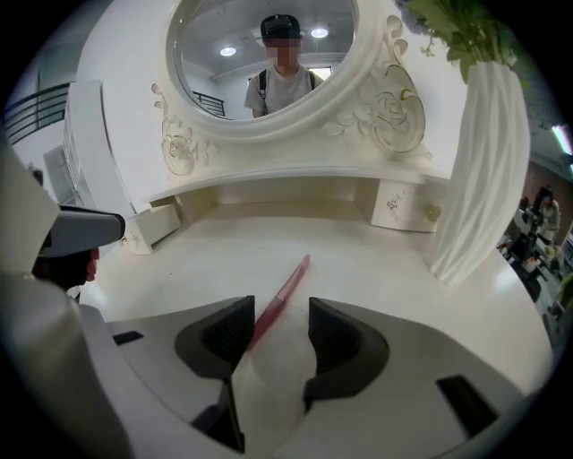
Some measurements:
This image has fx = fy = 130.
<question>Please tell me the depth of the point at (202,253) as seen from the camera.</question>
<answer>19.1 cm</answer>
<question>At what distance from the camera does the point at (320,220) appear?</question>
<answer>22.8 cm</answer>
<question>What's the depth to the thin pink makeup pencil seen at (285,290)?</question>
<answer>11.9 cm</answer>
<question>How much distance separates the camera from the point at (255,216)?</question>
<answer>27.0 cm</answer>
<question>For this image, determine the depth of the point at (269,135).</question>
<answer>23.3 cm</answer>
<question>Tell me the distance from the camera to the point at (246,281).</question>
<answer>14.0 cm</answer>
